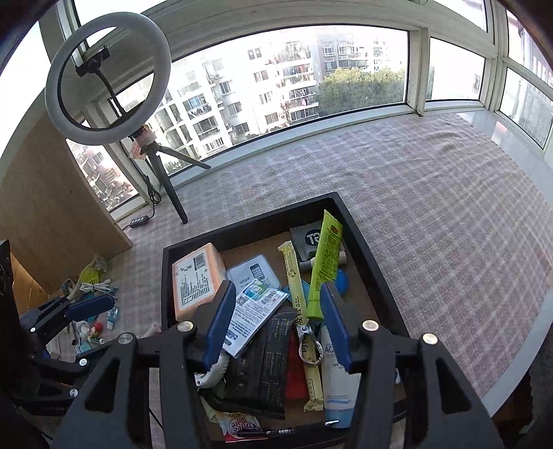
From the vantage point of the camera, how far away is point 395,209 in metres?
0.353

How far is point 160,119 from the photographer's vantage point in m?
0.414

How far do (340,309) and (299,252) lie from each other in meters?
0.242

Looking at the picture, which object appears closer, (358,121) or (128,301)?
(128,301)

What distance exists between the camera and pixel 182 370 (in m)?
0.052

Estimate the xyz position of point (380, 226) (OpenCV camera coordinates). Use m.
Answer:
(0.178, -0.006, 0.340)

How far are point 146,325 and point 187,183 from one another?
0.366 metres

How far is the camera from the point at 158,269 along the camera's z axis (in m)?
0.382

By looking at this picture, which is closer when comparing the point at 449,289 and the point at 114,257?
the point at 449,289

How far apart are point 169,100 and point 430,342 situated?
1.889 feet

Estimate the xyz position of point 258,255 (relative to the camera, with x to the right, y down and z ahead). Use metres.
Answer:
(-0.029, 0.039, 0.321)

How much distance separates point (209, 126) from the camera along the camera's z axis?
475 millimetres

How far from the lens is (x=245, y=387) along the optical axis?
192 mm

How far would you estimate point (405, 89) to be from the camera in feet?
1.669

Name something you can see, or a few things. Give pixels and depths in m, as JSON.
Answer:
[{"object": "checked cloth", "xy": [432, 207], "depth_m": 0.336}, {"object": "green tube", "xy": [323, 266], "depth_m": 0.270}]

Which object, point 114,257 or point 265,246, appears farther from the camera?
point 114,257

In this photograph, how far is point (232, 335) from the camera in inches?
9.14

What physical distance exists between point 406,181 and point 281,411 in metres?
0.460
